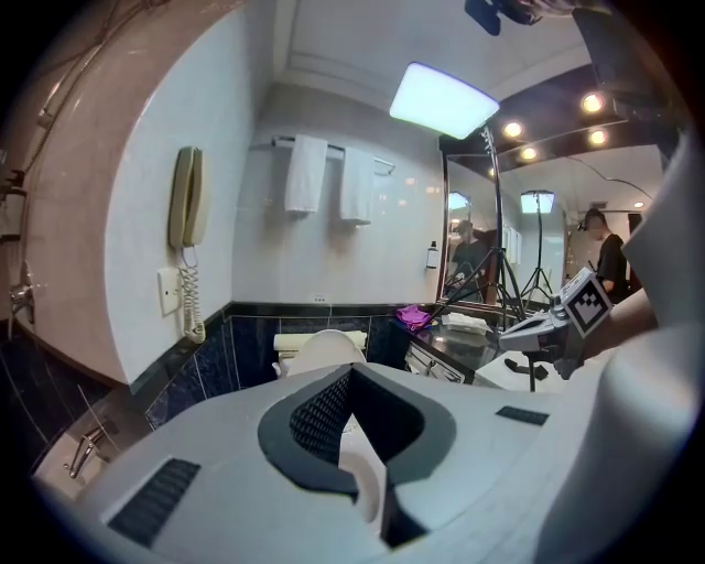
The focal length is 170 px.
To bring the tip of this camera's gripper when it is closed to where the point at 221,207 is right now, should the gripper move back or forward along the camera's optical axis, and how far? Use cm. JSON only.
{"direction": "forward", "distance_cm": 36.1}

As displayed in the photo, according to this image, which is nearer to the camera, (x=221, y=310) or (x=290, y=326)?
(x=221, y=310)

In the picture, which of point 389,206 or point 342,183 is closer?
point 342,183

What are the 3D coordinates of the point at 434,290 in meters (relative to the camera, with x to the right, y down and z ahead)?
(0.555, 0.069, 1.003)

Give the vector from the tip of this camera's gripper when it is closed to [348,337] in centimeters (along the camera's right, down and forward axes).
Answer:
(-0.7, 17.4, 52.1)

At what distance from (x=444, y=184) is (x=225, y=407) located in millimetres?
1337

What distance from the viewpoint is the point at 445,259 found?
0.984 m

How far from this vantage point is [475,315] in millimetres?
873

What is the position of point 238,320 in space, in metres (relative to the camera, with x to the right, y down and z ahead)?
(-0.494, 0.182, 0.661)

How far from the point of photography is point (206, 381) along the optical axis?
371 millimetres

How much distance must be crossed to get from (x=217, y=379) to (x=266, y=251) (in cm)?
53.7

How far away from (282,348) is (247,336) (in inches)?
7.42

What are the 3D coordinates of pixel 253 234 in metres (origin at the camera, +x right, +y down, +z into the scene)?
(-0.402, -0.195, 0.643)

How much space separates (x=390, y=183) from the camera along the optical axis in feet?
2.694

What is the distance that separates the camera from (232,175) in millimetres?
497

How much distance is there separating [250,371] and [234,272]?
1.625 ft

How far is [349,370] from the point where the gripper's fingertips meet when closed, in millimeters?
15

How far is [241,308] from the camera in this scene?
660 millimetres

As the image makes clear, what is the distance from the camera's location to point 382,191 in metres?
0.812

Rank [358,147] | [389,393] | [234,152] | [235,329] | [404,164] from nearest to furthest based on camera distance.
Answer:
1. [389,393]
2. [234,152]
3. [235,329]
4. [358,147]
5. [404,164]

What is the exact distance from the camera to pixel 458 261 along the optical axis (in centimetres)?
101.0

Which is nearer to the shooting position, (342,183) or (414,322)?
(342,183)

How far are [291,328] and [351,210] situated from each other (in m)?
0.600

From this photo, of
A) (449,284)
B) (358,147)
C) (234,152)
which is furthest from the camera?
(449,284)

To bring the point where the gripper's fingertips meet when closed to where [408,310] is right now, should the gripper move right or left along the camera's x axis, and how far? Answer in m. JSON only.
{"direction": "right", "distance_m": 0.330}

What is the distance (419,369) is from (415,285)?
47.2cm

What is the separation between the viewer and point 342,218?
685 millimetres
